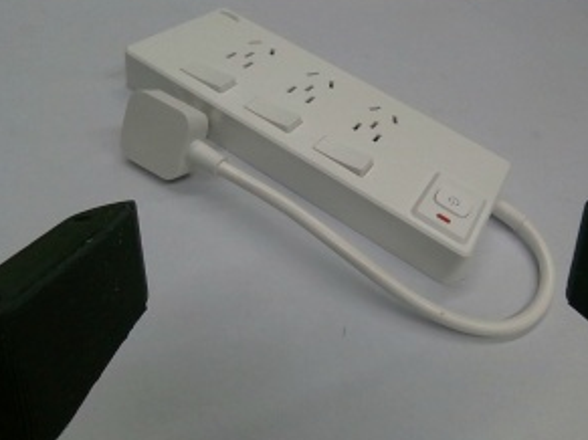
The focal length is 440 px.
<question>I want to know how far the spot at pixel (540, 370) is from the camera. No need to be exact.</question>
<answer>Maybe 19 centimeters.</answer>
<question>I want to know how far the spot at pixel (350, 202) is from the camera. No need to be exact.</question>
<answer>Maybe 21 centimeters.</answer>
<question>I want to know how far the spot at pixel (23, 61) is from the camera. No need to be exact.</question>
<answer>Maybe 26 centimeters.</answer>
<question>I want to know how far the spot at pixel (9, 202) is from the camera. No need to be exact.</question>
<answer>Maybe 20 centimeters.</answer>
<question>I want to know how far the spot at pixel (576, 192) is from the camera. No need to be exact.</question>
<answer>Maybe 27 centimeters.</answer>
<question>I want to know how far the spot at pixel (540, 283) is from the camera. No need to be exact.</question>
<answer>Maybe 21 centimeters.</answer>
